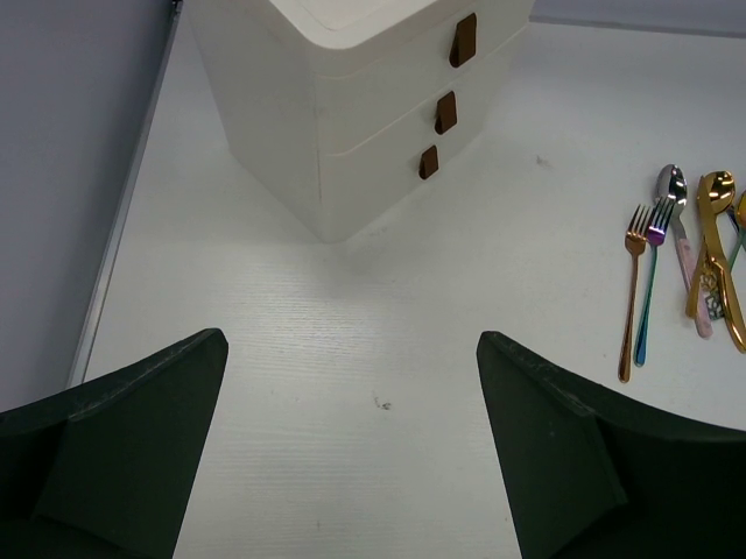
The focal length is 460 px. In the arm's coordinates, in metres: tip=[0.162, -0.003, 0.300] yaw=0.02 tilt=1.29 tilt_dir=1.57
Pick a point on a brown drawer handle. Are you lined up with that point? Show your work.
Brown drawer handle: pixel (447, 119)
Spot straight below the gripper: (340, 432)
Offset right in the image ≈ 0.091 m
Offset up in the image ≈ 0.268 m
Image right, in the arm's axes = (cos(yaw), sin(yaw)) = (cos(0.02), sin(0.02)) = (1.000, 0.020)
Image up, in the arm's axes = (-sin(yaw), cos(yaw)) = (-0.020, 1.000)
Move = offset right × image right + offset up × image up = 0.091 × (1.000, 0.020) + 0.268 × (-0.020, 1.000) = (0.086, 0.270) m
New position = tip + move = (0.162, -0.003) + (0.086, 0.270) = (0.248, 0.267) m
Length of the move = √(0.086² + 0.270²) = 0.283 m
Lined up (within 0.02 m)? 0.283 ≥ 0.02, so no
